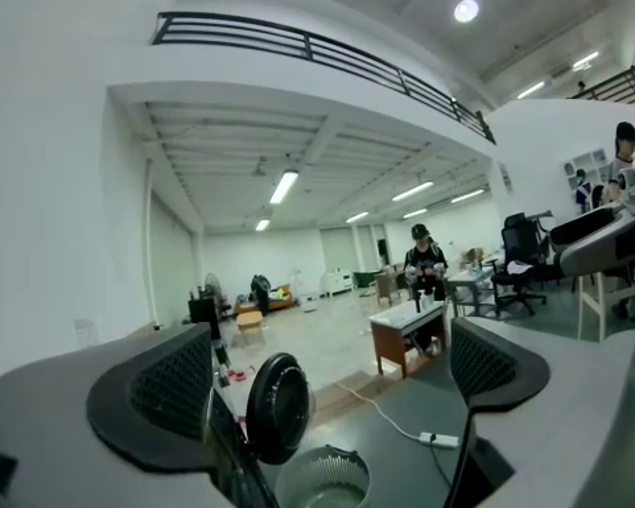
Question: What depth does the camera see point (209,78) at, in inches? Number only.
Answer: 39.2

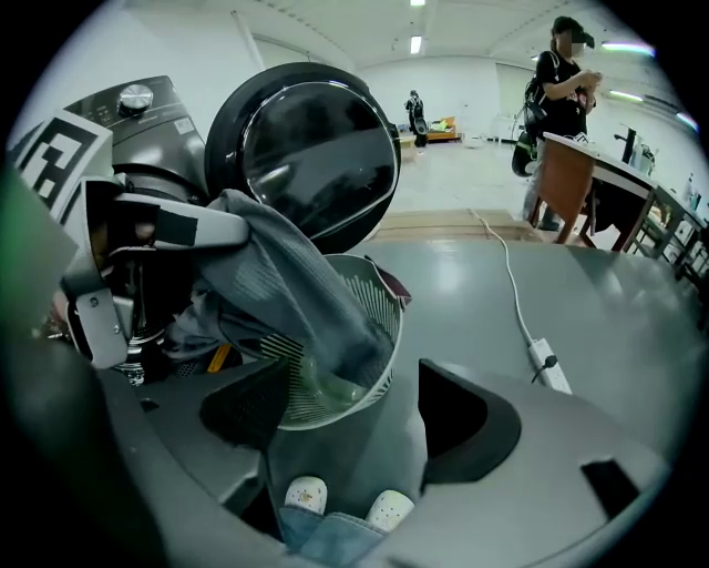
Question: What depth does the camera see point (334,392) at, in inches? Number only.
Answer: 17.1

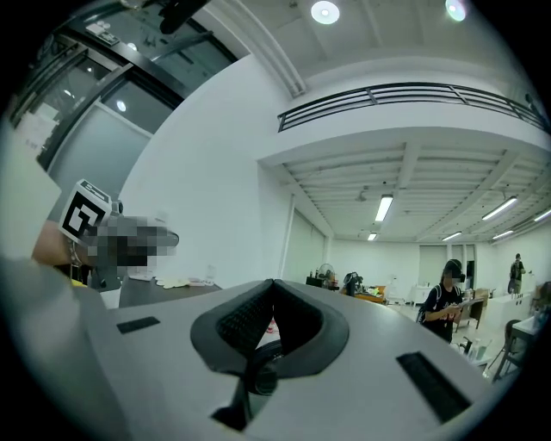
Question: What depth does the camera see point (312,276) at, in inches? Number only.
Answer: 121.8

